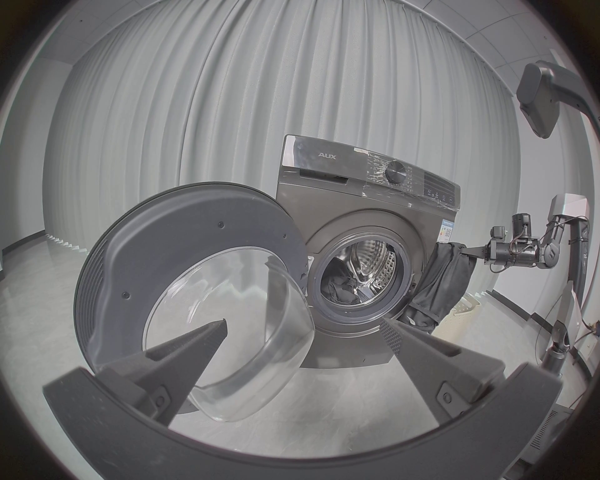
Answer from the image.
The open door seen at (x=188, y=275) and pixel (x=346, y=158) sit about 0.403 meters from each other.
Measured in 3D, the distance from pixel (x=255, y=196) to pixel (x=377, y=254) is 0.751 meters.
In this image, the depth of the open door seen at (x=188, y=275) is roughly 0.162 meters.
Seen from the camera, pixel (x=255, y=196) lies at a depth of 0.220 meters.
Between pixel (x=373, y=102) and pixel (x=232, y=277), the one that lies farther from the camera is pixel (x=373, y=102).
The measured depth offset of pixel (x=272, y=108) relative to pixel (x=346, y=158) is 0.381 meters.
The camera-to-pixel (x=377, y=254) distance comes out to 0.793 meters.
